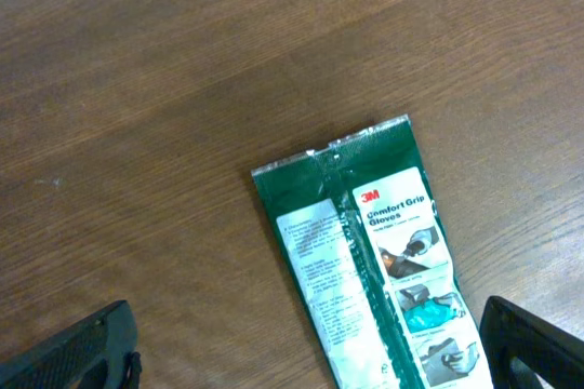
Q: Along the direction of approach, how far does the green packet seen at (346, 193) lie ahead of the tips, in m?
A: 0.203
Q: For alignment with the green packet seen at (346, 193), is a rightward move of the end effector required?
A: Yes
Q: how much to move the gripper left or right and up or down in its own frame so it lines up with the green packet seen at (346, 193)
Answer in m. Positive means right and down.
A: (0.031, 0.061)
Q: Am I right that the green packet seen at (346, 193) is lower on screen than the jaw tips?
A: No
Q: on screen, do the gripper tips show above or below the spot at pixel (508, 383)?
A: Above
